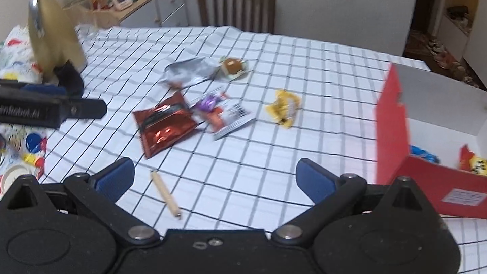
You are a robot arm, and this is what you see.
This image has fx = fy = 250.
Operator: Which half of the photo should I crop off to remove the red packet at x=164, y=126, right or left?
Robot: left
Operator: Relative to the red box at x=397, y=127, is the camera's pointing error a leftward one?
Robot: yes
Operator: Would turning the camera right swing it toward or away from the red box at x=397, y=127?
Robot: toward
